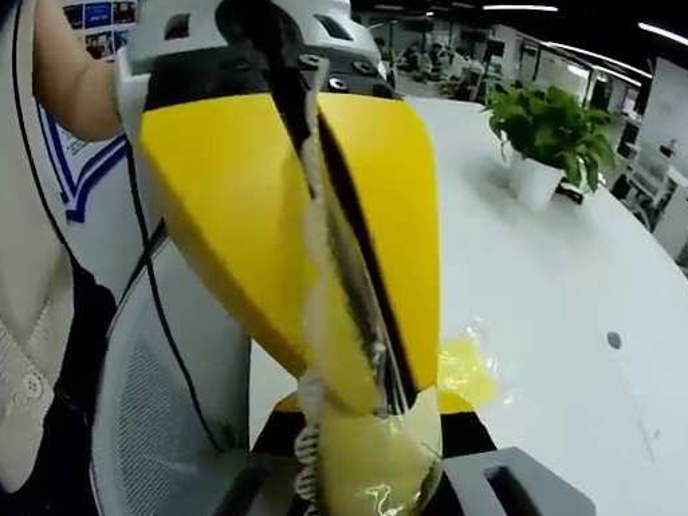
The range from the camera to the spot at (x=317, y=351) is 2.4 inches.
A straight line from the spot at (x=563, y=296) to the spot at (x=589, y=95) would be 247.1 inches long.
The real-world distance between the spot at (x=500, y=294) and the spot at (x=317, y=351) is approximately 17.8 inches.
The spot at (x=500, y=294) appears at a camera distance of 16.6 inches.
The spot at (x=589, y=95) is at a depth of 130.7 inches.
